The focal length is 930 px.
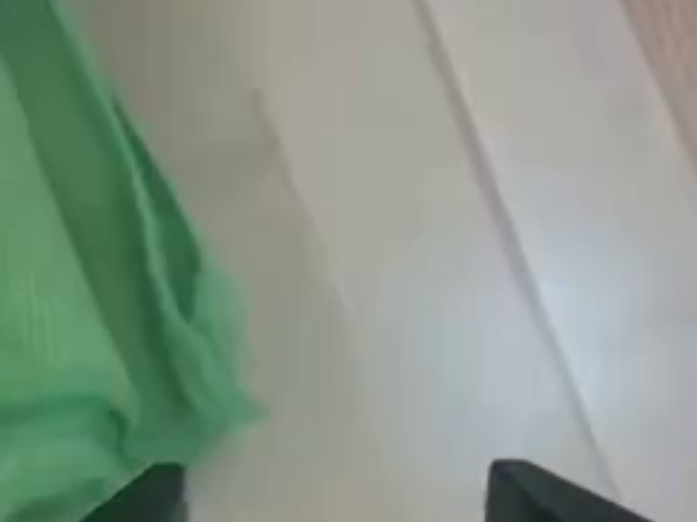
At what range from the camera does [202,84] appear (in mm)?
225

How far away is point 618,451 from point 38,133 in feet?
0.48

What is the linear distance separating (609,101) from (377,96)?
0.05 m

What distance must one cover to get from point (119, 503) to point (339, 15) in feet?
0.55

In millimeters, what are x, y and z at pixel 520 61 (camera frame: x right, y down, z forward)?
(40, -47, 232)

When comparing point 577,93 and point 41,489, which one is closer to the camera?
point 41,489

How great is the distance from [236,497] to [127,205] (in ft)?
0.23

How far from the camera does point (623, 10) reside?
0.780 feet

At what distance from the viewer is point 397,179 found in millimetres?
220

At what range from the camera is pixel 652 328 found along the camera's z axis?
213mm

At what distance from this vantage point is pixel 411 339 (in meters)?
0.21

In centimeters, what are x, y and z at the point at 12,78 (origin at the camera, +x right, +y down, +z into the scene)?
(-7.8, -4.2, 21.3)

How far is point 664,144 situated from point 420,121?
5.6 cm

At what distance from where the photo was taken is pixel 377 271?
0.21 metres

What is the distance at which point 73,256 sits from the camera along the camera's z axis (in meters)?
0.20

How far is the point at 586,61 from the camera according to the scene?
9.17 inches

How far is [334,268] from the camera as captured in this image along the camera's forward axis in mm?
213

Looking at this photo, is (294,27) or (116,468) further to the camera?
(294,27)

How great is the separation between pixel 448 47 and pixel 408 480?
0.339ft

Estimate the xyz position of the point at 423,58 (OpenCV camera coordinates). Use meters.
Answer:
(0.017, -0.048, 0.231)
